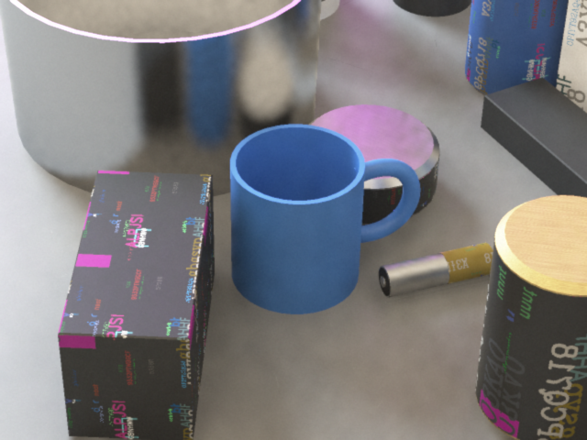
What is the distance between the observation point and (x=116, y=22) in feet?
3.426

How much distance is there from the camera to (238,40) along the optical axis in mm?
853

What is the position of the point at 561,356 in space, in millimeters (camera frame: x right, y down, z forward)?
(127, 65, 715)

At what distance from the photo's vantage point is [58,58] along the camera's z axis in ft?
2.832

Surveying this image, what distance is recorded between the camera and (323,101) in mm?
1000

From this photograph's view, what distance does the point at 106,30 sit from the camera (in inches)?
41.10

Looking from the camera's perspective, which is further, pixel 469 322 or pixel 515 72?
pixel 515 72

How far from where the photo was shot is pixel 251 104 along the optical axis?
887 millimetres

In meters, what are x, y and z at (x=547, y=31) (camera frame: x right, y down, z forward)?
(0.162, -0.121, 0.965)

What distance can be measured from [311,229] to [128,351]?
131mm

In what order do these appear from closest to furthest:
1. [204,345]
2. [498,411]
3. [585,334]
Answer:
[585,334] → [498,411] → [204,345]

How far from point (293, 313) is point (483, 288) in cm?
11.1

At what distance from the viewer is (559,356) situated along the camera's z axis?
71.5 cm

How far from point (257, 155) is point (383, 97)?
0.612 ft

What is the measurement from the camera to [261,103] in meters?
0.893

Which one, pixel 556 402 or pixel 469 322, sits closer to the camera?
pixel 556 402

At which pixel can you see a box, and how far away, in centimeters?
[139, 307], 73.1 centimeters

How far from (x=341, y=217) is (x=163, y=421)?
14.6cm
